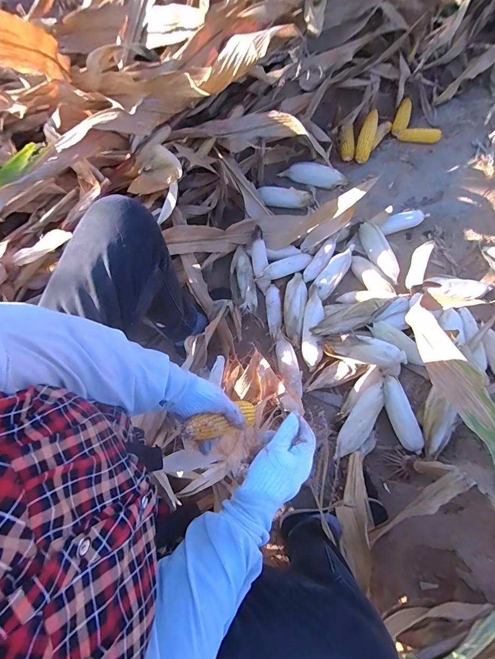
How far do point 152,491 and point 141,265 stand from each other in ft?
1.138

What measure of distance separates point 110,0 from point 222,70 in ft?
2.311

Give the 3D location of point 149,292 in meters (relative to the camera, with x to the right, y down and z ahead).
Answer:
(-0.173, -0.065, 0.575)

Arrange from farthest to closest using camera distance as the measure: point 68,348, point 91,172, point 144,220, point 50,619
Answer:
point 91,172 → point 144,220 → point 68,348 → point 50,619

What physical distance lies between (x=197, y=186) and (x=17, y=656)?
1.049 m

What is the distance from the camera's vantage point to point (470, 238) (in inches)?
42.74

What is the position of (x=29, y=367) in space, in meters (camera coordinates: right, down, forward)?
(-0.212, 0.037, 0.318)

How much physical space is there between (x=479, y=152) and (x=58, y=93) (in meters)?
1.350

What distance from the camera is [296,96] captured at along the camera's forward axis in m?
1.053

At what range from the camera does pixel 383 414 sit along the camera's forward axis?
0.882m

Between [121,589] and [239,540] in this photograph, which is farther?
[239,540]

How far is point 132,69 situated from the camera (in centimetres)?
87.1

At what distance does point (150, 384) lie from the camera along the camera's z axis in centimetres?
46.6

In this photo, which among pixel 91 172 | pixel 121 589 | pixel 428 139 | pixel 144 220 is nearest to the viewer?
pixel 121 589

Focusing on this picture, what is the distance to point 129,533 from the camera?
291 mm

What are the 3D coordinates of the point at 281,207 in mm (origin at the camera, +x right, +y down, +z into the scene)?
(117, -418, 1127)

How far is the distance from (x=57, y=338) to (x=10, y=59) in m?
0.525

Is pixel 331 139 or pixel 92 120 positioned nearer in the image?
pixel 92 120

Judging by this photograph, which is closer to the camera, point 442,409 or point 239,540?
point 239,540

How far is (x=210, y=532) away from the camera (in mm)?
387

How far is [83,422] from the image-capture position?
0.302 meters

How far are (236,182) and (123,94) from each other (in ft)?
1.261

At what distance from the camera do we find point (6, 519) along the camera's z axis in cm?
20.3
